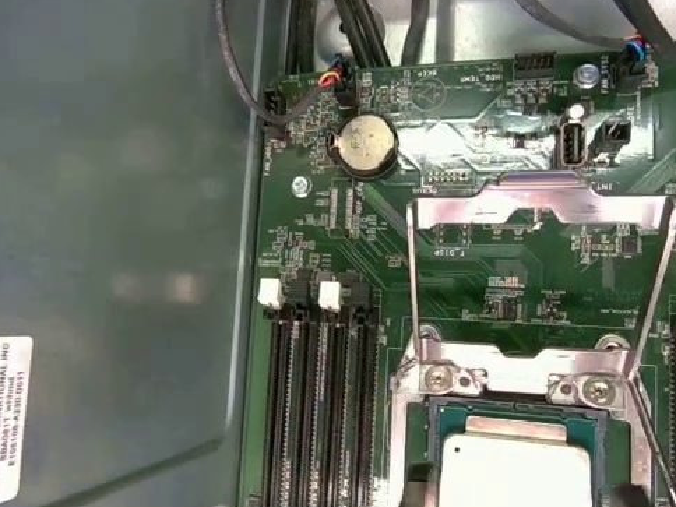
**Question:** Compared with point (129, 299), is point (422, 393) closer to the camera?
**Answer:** nope

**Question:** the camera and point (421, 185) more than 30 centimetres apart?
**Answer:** nope

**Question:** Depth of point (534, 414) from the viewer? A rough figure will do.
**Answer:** 17 centimetres

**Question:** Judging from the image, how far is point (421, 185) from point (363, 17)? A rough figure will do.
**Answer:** 7 centimetres

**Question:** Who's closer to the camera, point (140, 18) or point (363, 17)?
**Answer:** point (140, 18)

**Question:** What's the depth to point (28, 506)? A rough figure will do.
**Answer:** 10 centimetres

